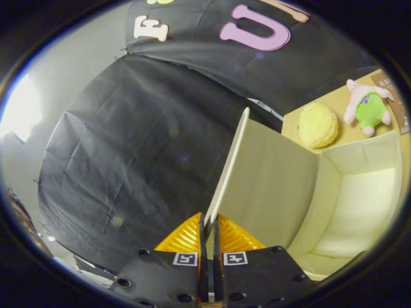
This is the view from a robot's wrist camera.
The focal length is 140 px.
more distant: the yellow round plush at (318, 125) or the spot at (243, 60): spot at (243, 60)
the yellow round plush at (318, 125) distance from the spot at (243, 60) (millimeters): 548
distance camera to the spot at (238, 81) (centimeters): 72.0
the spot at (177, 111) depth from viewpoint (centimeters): 70.2
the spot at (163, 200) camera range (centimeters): 61.2
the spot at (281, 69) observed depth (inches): 20.0
